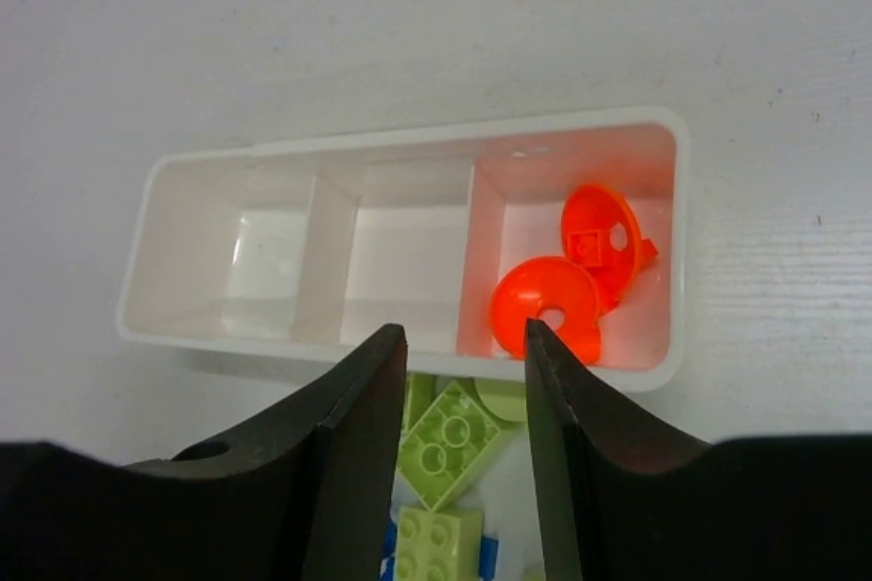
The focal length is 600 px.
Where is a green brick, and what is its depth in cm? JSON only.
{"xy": [437, 557], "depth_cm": 24.6}
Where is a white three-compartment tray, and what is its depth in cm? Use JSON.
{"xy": [281, 249], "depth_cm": 34.7}
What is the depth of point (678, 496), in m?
0.039
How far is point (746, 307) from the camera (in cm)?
24.1
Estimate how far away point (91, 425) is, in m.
0.380
